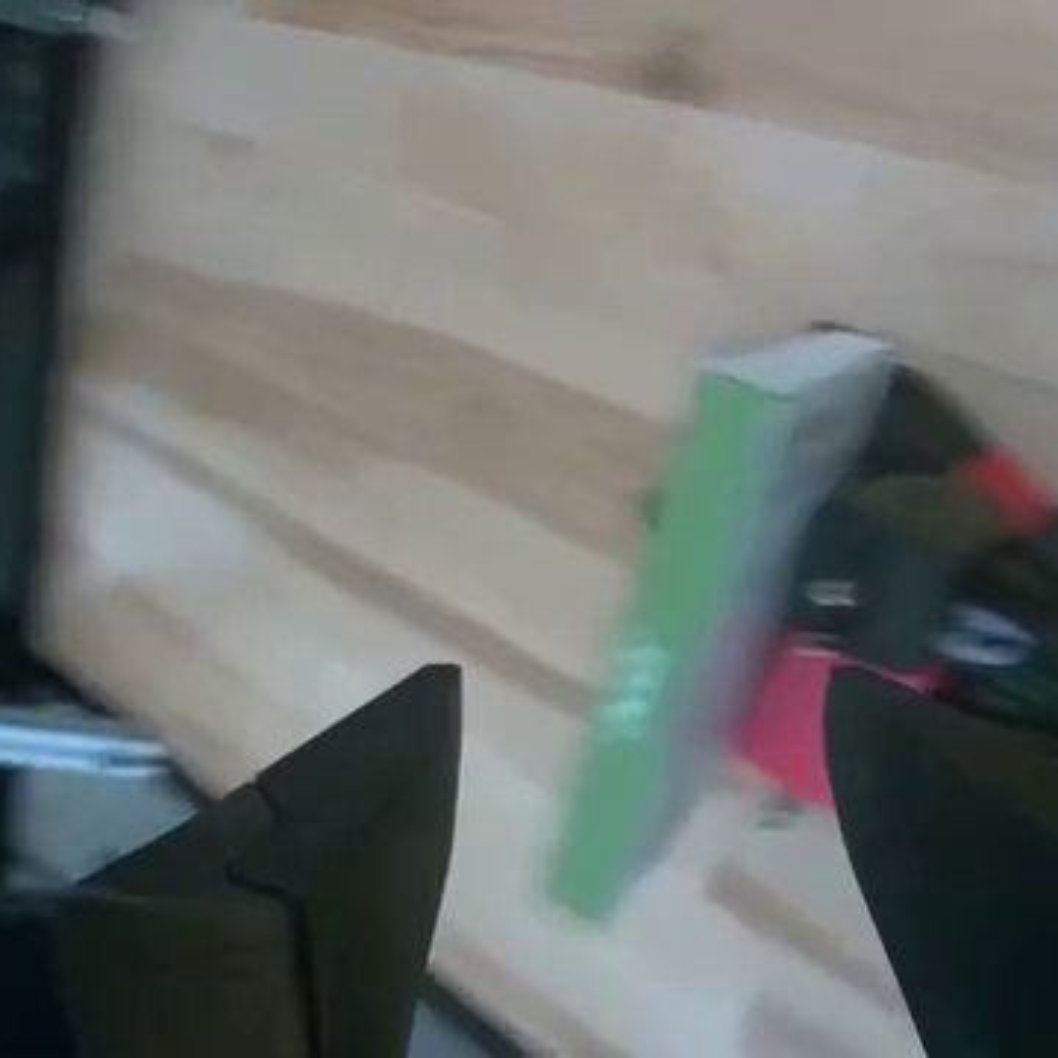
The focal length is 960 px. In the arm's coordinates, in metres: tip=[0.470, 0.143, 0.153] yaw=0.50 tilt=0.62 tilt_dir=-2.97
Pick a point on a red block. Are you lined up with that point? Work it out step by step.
Red block: at (797, 712)
Where the gripper would land if it went straight down: (886, 560)
Gap right in the picture ≈ -0.020 m
Gap up in the picture ≈ -0.039 m
Picture right, in the arm's axes = (cos(yaw), sin(yaw)) = (cos(0.50), sin(0.50)) = (0.878, 0.479)
Picture up, in the arm's axes = (-sin(yaw), cos(yaw)) = (-0.479, 0.878)
Move = gap right · picture right + gap up · picture up = -0.020 · (0.878, 0.479) + (-0.039) · (-0.479, 0.878) = (0.001, -0.044) m
Goal = tip + move = (0.470, 0.143) + (0.001, -0.044) = (0.471, 0.099) m
Distance to move = √(0.001² + (-0.044)²) = 0.044 m
Lined up (within 0.02 m)? 0.044 ≥ 0.02, so no
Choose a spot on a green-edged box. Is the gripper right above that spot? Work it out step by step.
Green-edged box: at (715, 636)
Where the gripper would land if it went straight down: (886, 560)
Gap right in the picture ≈ -0.019 m
Gap up in the picture ≈ -0.010 m
Picture right, in the arm's axes = (cos(yaw), sin(yaw)) = (cos(0.50), sin(0.50)) = (0.878, 0.479)
Picture up, in the arm's axes = (-sin(yaw), cos(yaw)) = (-0.479, 0.878)
Move = gap right · picture right + gap up · picture up = -0.019 · (0.878, 0.479) + (-0.010) · (-0.479, 0.878) = (-0.012, -0.018) m
Goal = tip + move = (0.470, 0.143) + (-0.012, -0.018) = (0.458, 0.125) m
Distance to move = √((-0.012)² + (-0.018)²) = 0.022 m
Lined up (within 0.02 m)? 0.022 ≥ 0.02, so no
